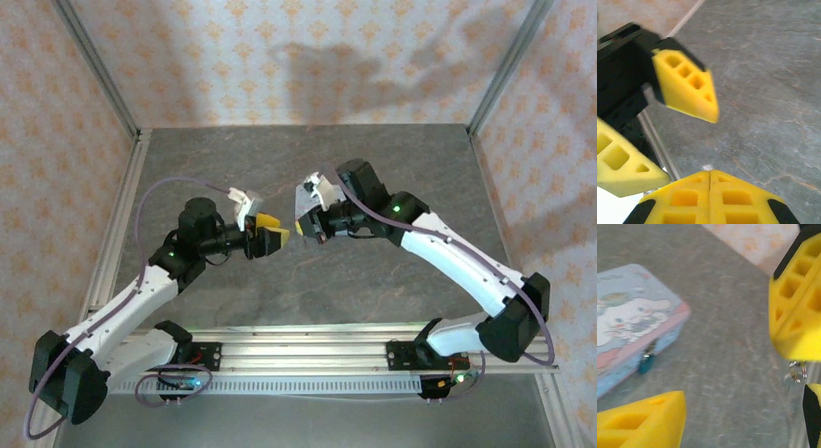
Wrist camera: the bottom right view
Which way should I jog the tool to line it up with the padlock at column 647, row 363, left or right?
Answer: left
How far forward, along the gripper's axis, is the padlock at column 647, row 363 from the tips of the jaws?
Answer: 17.8 centimetres
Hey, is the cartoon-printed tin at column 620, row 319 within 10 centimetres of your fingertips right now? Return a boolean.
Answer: false
